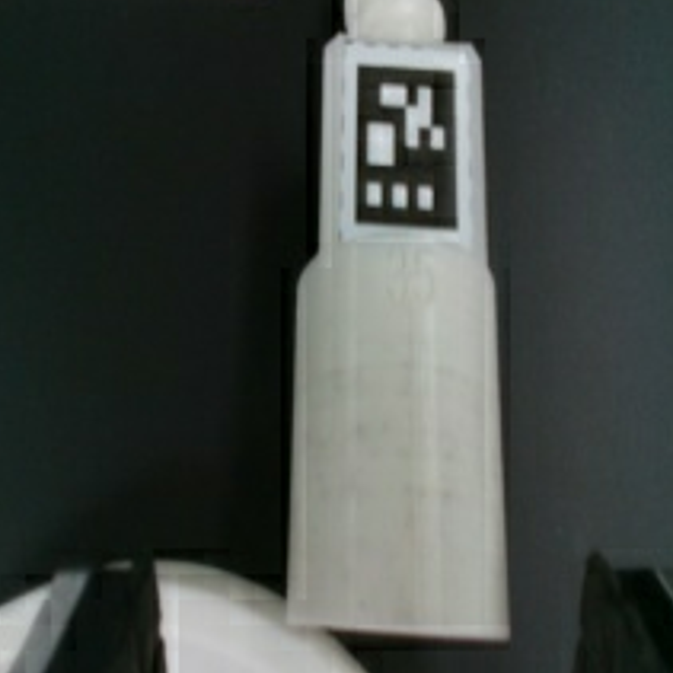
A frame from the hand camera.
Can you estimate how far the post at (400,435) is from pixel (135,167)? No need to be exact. about 85 mm
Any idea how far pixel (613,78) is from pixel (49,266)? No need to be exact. about 150 mm
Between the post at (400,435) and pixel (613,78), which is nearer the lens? the post at (400,435)
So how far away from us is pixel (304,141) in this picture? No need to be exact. about 132 mm
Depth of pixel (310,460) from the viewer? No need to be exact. about 89 mm
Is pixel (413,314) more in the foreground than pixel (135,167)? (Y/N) Y
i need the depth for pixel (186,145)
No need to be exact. about 131 mm
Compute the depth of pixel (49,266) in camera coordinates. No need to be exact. about 127 mm
